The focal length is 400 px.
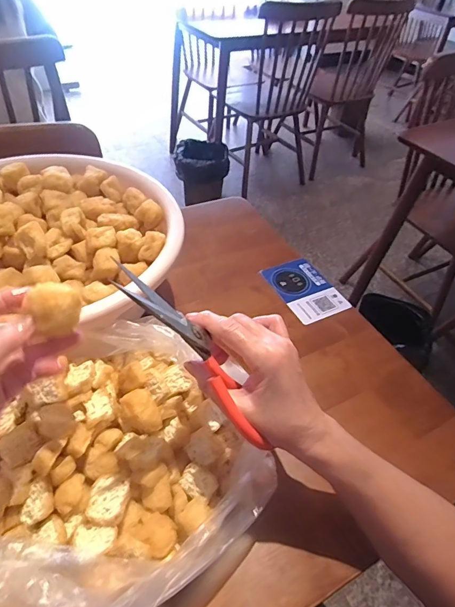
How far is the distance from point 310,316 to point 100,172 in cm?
35.8

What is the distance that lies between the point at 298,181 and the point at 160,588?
2558 mm

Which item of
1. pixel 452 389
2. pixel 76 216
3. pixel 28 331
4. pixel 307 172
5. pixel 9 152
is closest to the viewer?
pixel 28 331

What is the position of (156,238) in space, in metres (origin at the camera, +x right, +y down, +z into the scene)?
(-0.083, -0.075, 0.465)

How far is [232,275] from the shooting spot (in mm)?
633

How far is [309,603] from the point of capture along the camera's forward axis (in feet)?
1.105

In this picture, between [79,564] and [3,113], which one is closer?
[79,564]

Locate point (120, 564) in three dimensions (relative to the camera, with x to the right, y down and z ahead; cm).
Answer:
(-7.9, 19.4, 29.8)

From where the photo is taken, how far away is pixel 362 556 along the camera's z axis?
0.365 meters

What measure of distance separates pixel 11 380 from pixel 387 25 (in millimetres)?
2527

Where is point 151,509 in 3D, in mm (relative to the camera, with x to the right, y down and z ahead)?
(-64, 176, 341)

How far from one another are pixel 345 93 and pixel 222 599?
8.916 feet

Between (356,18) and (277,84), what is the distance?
0.528 metres

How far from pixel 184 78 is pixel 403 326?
216.2cm

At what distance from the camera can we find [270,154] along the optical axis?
2747mm

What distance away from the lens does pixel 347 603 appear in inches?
38.15

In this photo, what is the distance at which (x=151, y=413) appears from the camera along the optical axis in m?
0.368

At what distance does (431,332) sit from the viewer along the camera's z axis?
1.312 meters

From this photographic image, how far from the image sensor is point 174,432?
0.381 m

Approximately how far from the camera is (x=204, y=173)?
2133 millimetres

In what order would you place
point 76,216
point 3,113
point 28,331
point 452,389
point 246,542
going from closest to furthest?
point 28,331, point 246,542, point 76,216, point 3,113, point 452,389

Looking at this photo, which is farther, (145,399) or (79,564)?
(145,399)

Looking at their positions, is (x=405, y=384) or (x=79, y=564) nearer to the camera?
(x=79, y=564)
